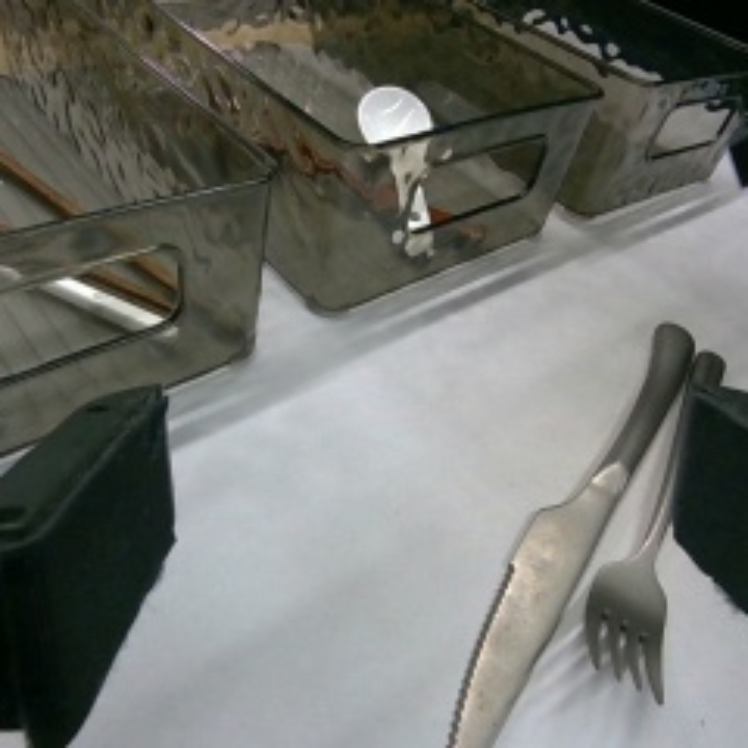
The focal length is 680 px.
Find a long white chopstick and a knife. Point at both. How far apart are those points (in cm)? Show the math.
Long white chopstick: at (98, 303), depth ~ 24.7 cm
Knife: at (562, 537), depth ~ 22.1 cm
Gap in the image plane ~ 18.1 cm
Depth gap = 24.7 - 22.1 = 2.6 cm
Straight-line distance = sqrt(gap in the image plane**2 + depth gap**2) = sqrt(18.1**2 + 2.6**2) = 18.3 cm
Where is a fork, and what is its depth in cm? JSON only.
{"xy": [624, 599], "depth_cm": 20.7}
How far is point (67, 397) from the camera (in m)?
0.205
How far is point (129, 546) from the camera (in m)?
0.084
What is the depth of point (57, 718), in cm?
6.8
